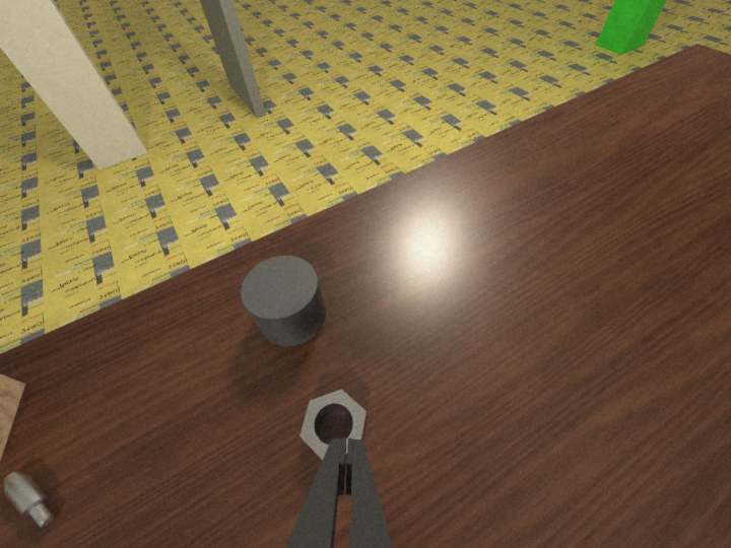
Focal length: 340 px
If I'm looking through this camera, how far away is the cylinder at pixel column 284, row 299 (centimeters)?
=> 20.4 centimetres.
Estimate depth: the plug at pixel column 26, row 497. Give it in centimeters.
=> 17.4 centimetres.
Which is nearer to the camera, would you say: the spot at column 350, row 207 or the nut at pixel column 324, row 410?
=> The nut at pixel column 324, row 410.
what depth is the spot at column 79, row 62 at
Give it in centimeters.
=> 118.5 centimetres.
What distance is the spot at column 74, row 92 from the camera at (centimeters)?
=> 123.2 centimetres.
